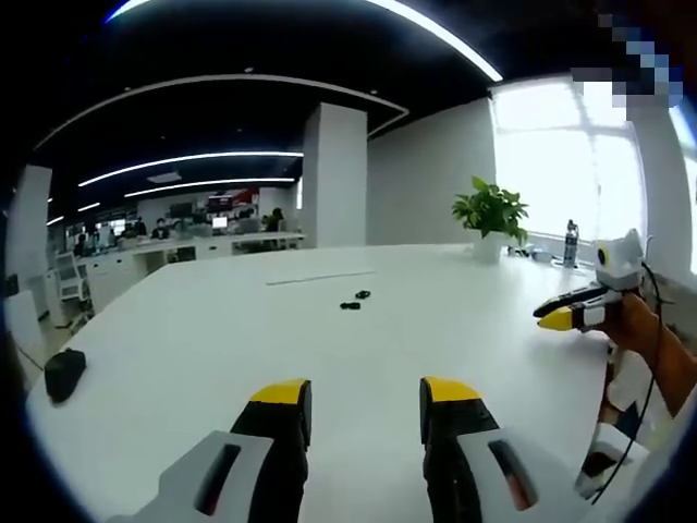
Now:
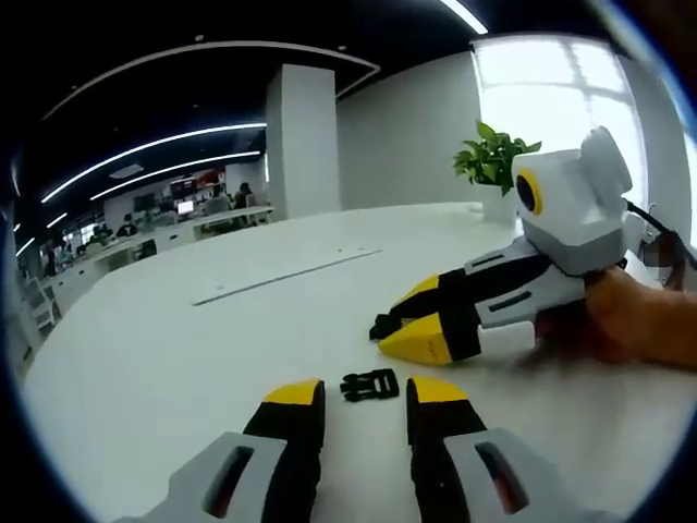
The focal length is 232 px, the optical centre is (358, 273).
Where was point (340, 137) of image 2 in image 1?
[369, 174]
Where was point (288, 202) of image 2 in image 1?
[318, 232]
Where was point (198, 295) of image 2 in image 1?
[269, 280]
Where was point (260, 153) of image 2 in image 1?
[294, 180]
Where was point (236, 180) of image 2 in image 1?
[269, 203]
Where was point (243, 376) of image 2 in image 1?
[303, 303]
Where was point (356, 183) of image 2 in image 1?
[381, 219]
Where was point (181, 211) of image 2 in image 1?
[215, 226]
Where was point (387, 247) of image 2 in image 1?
[382, 269]
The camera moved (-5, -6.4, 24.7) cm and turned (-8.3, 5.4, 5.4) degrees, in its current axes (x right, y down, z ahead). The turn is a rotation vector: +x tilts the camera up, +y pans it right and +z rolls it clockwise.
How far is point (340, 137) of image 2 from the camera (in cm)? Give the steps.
In image 1: (369, 174)
Lens distortion: too large to triangulate
Depth by eye ≈ 350.3 cm
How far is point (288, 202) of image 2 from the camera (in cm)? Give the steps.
In image 1: (318, 232)
Lens distortion: small
Corrected for the turn = (318, 232) rotated by (8.3, -5.4, -5.4) degrees = (288, 200)
Disparity in y = 200 − 202 = -2 px, too small to triangulate
Depth by eye ≈ 269.0 cm
